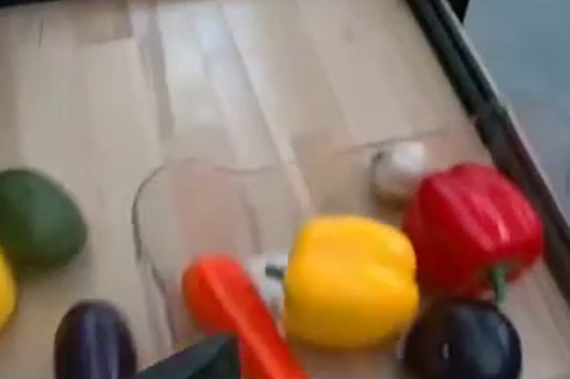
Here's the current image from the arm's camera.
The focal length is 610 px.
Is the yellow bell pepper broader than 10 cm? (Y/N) N
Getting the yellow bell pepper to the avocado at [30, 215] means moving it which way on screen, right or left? left
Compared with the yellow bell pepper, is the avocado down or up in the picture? up
